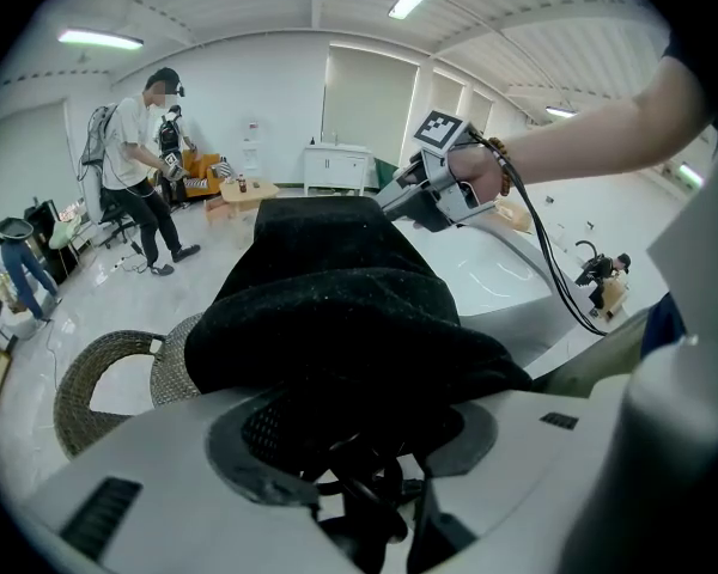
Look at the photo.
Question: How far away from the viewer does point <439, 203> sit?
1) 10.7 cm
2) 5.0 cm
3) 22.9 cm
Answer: 3)

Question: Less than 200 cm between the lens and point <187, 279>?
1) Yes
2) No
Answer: 1)

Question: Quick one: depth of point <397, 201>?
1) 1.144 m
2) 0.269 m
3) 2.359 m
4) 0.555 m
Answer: 2)

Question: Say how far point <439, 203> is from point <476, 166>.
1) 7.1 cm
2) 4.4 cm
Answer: 1)

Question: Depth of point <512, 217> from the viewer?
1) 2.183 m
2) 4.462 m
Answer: 1)

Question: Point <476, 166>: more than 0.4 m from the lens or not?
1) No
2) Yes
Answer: 1)

